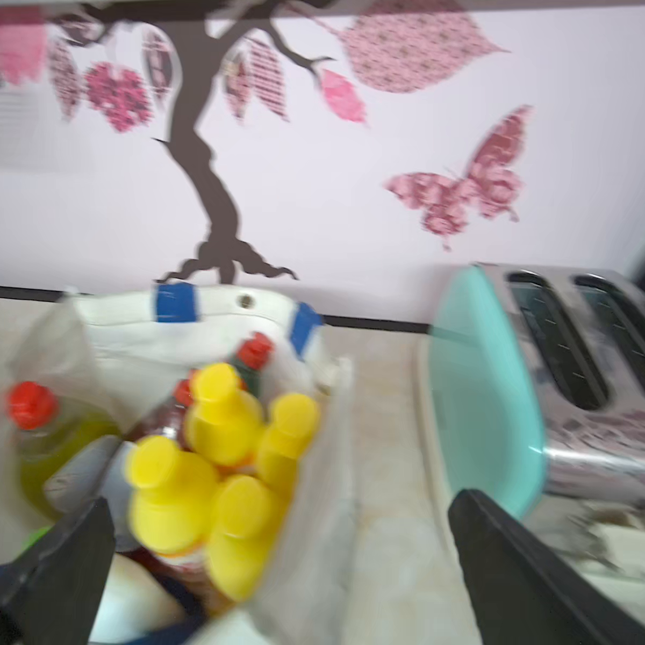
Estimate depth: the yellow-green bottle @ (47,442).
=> In this image, the depth of the yellow-green bottle @ (47,442) is roughly 0.299 m.
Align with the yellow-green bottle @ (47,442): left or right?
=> With the gripper as reference, the yellow-green bottle @ (47,442) sits to the left.
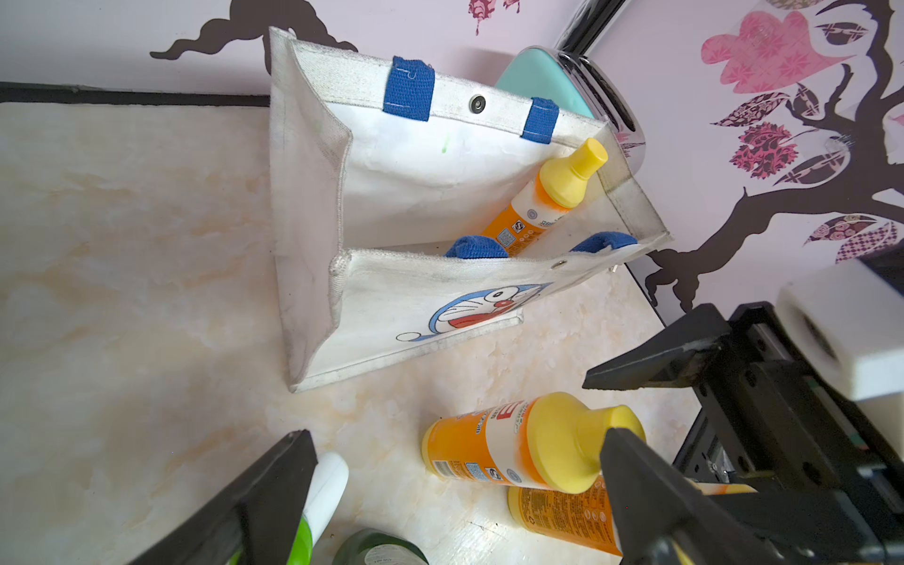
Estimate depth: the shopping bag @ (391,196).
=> In this image, the depth of the shopping bag @ (391,196) is roughly 0.320 m.
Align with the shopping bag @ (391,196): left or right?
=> With the gripper as reference, the shopping bag @ (391,196) sits to the left.
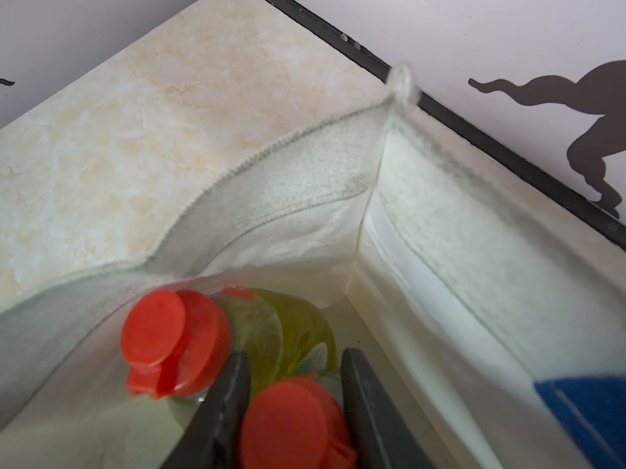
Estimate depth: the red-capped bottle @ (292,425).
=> In this image, the depth of the red-capped bottle @ (292,425) is roughly 0.067 m.
